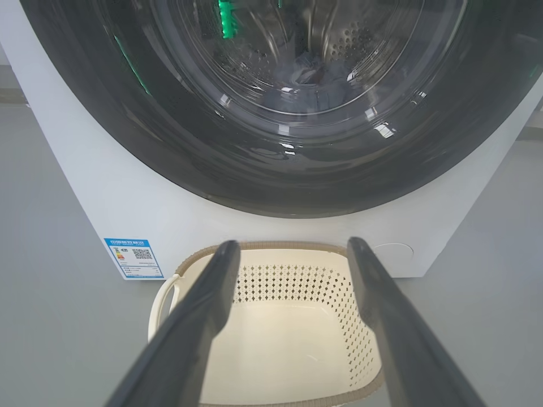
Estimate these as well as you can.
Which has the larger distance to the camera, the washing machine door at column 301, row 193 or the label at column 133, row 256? The label
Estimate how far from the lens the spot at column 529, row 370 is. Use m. 0.405 m
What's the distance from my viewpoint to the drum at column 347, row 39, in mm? 284 mm
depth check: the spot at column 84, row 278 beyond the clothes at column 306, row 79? Yes
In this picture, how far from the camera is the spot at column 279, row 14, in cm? 27.3 cm
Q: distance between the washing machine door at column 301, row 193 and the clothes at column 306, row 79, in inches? 5.2 in
